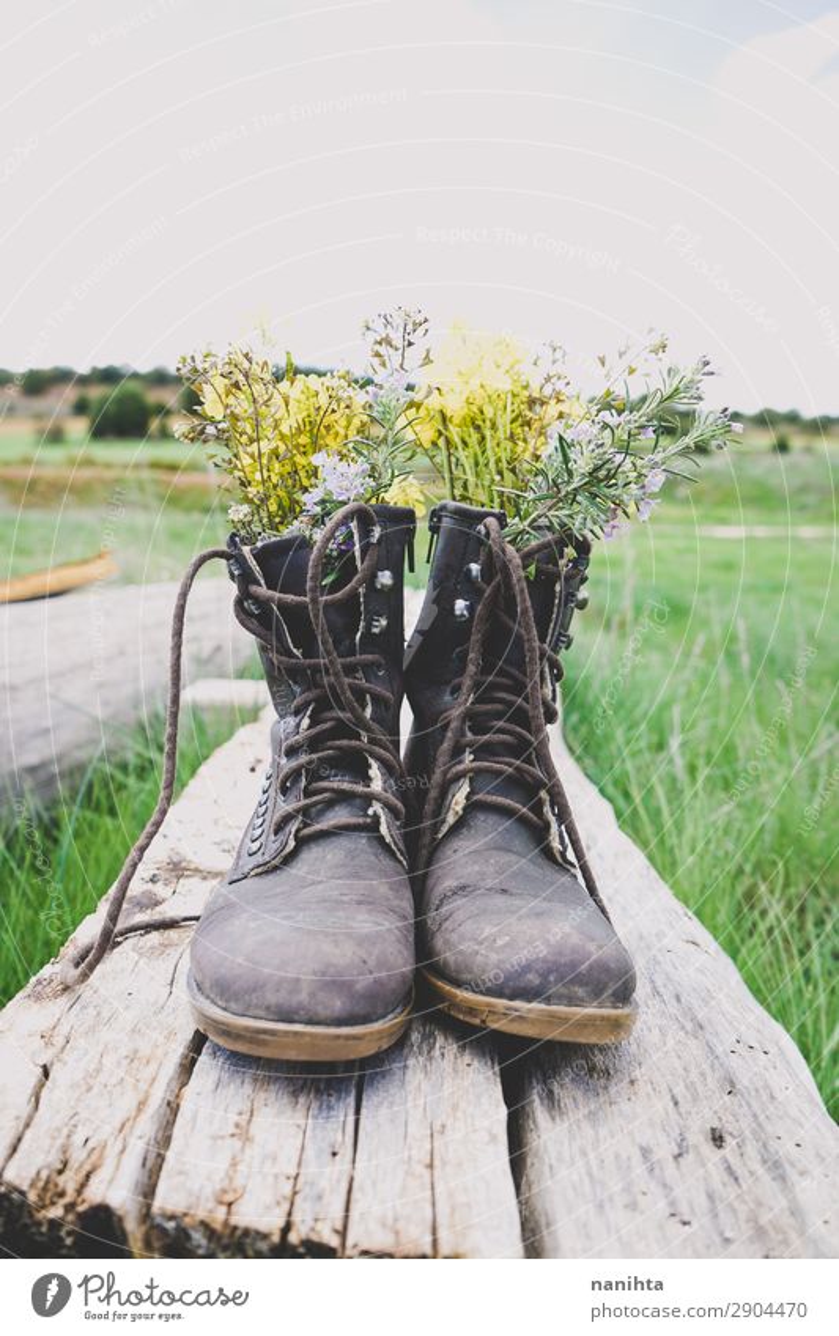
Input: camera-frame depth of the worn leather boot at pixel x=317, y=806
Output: 783 mm from the camera.
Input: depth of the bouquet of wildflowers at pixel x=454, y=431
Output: 830 mm from the camera.
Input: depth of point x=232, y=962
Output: 687 mm from the camera.
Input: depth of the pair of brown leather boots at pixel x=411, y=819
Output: 828 mm from the camera.
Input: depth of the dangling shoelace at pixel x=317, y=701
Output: 799 mm from the camera.
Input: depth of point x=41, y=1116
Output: 652 mm from the camera.
